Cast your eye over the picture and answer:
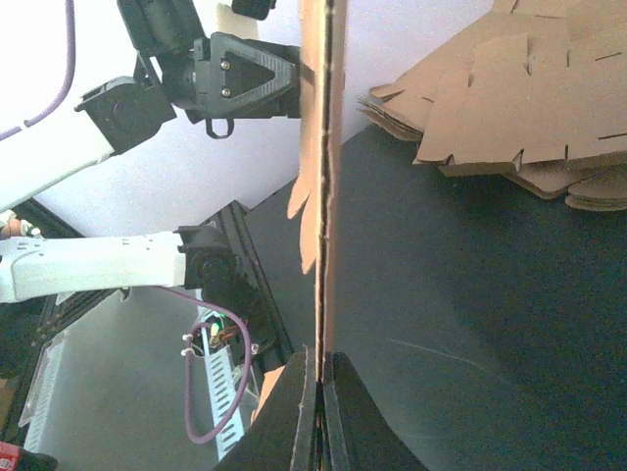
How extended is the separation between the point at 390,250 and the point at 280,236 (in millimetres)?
219

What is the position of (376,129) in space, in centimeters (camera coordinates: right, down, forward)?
(13.0, -20.8, 74.1)

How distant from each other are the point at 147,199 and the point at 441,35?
0.69 meters

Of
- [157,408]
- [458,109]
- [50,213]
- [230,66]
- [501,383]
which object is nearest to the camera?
[230,66]

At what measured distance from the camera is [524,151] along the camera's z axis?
1.597 ft

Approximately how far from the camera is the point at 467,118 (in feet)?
1.91

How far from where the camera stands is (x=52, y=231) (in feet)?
2.39

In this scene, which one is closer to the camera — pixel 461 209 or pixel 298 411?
pixel 298 411

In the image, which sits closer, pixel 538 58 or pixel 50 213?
pixel 538 58

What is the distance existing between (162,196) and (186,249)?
0.36 meters

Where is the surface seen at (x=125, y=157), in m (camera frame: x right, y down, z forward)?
(-0.346, -0.149, 0.717)

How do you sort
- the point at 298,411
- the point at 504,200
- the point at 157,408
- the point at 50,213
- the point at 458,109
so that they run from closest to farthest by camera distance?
the point at 298,411 < the point at 504,200 < the point at 157,408 < the point at 458,109 < the point at 50,213

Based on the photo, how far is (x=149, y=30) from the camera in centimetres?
36.4

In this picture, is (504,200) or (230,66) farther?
(504,200)

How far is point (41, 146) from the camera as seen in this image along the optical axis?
0.36m

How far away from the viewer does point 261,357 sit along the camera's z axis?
514 millimetres

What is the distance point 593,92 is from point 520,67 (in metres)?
0.14

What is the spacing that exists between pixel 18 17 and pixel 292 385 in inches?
28.84

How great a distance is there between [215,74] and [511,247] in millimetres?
362

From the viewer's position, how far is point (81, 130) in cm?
36.8

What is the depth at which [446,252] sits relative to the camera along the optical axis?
1.561ft

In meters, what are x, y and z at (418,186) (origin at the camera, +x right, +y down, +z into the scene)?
(0.164, -0.075, 0.577)

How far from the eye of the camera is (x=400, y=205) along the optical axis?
0.57 metres
